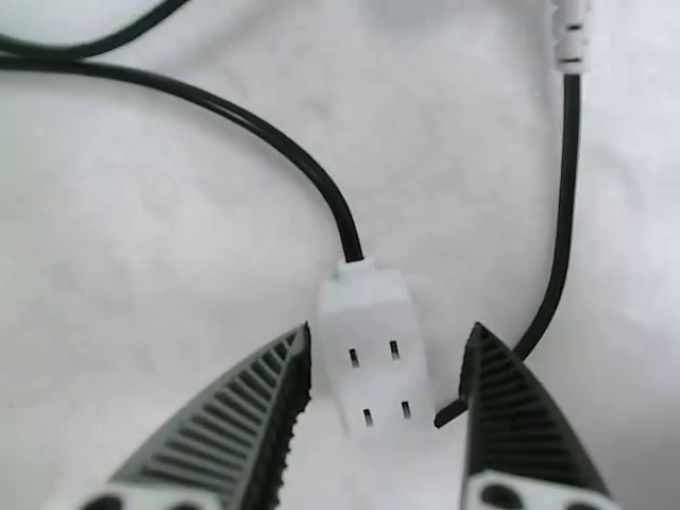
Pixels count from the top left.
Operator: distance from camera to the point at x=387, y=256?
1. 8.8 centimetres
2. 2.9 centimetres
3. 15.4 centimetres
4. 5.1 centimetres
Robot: 3
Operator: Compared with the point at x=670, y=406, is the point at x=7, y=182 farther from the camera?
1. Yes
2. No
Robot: 2
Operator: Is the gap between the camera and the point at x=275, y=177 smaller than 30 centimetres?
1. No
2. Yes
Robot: 2
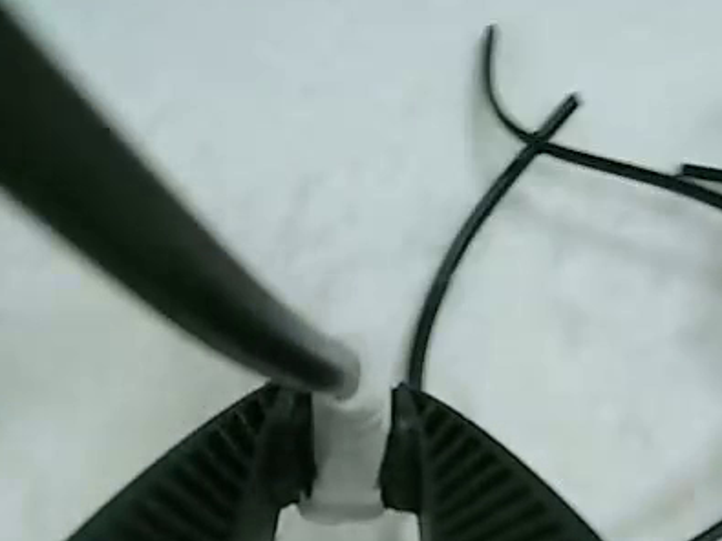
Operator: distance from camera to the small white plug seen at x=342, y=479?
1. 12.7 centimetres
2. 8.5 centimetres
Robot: 1
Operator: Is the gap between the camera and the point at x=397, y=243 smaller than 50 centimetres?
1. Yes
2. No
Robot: 1
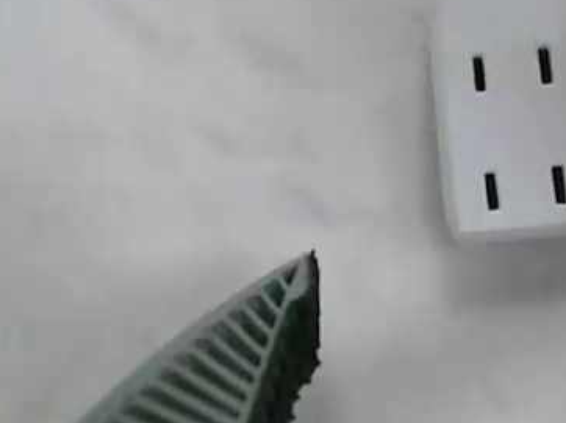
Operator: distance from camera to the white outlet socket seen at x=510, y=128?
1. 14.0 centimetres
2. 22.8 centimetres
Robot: 1
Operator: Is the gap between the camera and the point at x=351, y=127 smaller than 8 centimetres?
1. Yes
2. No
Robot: 2
